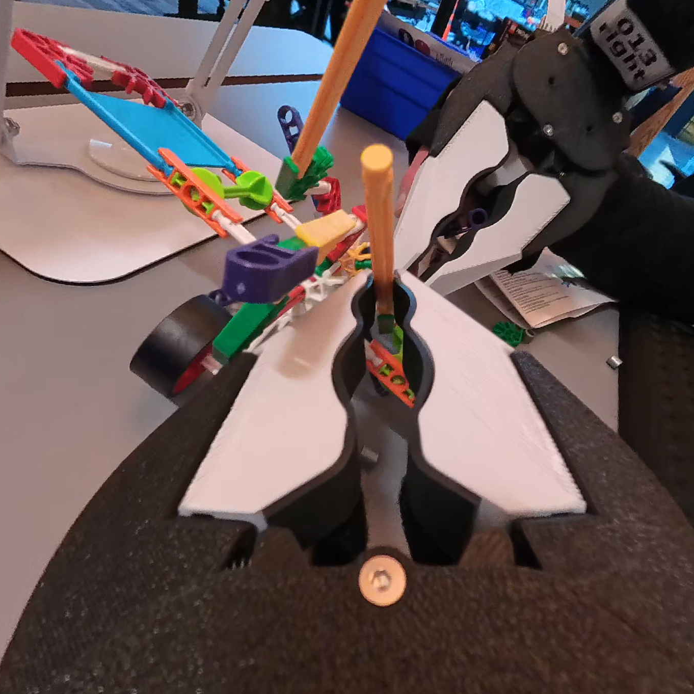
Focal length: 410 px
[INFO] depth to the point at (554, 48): 177 mm
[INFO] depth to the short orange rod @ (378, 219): 88 mm
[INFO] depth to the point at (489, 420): 76 mm
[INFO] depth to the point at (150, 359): 169 mm
